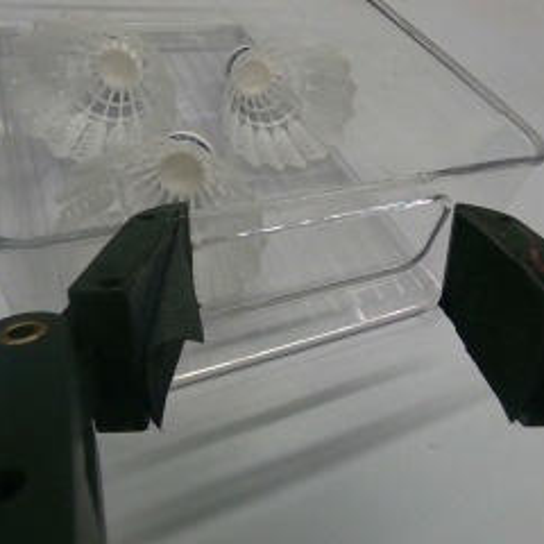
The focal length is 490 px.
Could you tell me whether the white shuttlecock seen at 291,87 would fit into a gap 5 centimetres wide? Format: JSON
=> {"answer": false}
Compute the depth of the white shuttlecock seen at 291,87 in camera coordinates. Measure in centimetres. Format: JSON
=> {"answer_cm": 24.5}
